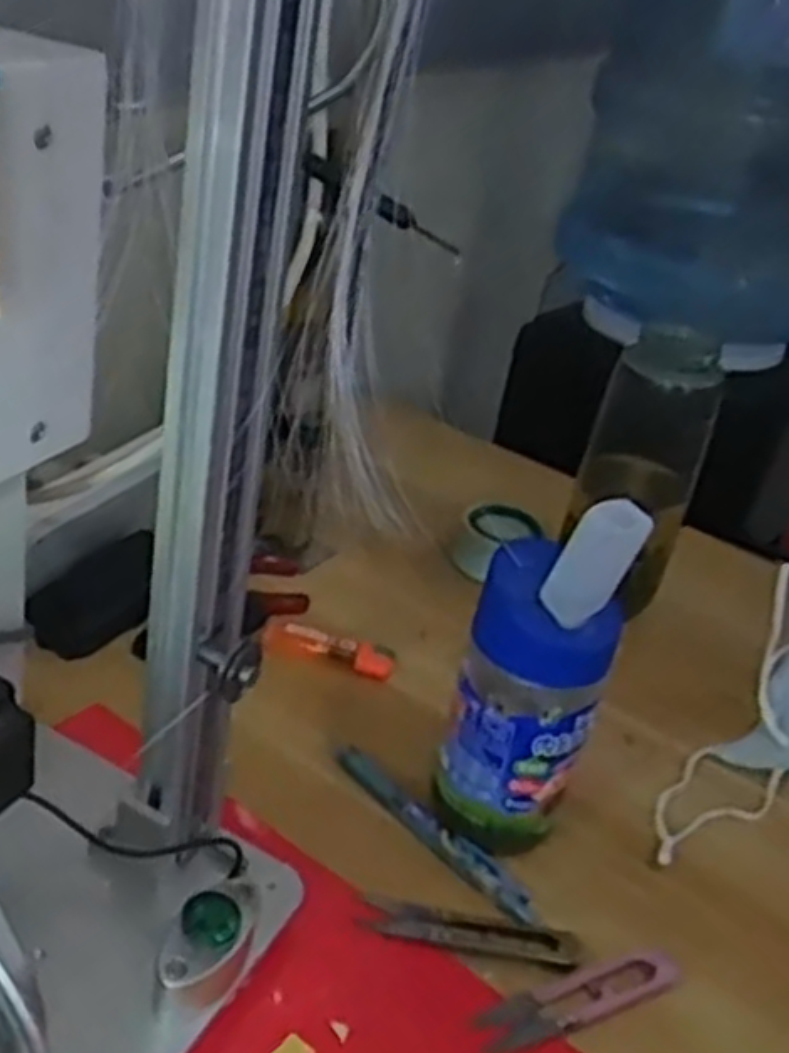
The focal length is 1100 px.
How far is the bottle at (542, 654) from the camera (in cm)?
52.6
